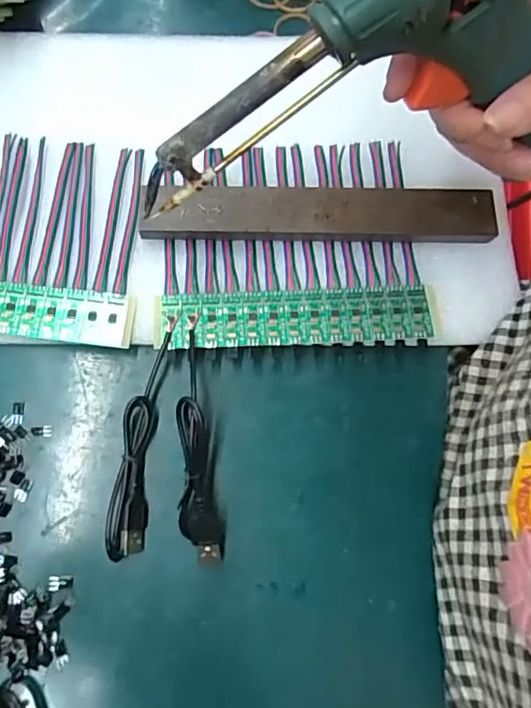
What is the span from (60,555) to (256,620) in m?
0.109

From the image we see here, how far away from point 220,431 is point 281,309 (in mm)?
79

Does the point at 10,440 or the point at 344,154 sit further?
the point at 344,154

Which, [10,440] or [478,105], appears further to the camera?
[10,440]

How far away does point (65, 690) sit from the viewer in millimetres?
305

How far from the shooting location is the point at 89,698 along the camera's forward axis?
0.306 m

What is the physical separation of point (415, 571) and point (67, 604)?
0.604ft

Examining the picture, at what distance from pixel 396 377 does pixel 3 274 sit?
0.792 feet

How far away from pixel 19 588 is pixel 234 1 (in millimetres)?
401

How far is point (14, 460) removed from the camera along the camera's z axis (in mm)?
318

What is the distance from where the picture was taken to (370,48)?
224 millimetres

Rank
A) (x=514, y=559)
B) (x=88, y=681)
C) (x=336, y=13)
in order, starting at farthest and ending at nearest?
(x=88, y=681), (x=514, y=559), (x=336, y=13)

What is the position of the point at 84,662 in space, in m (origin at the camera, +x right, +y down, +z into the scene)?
(-0.095, 0.156, 0.308)

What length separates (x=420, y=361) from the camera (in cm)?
35.7

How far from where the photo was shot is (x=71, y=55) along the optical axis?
361 millimetres

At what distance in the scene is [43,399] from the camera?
32.7 cm

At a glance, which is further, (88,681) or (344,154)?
(344,154)

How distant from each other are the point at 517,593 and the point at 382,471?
4.29 inches

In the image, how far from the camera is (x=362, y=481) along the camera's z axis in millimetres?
341

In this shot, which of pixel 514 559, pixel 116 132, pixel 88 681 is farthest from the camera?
pixel 116 132

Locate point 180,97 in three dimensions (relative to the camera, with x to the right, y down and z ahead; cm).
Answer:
(-6.4, -19.4, 40.7)

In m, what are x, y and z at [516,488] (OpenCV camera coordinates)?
(0.098, 0.051, 0.252)

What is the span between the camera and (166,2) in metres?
0.381
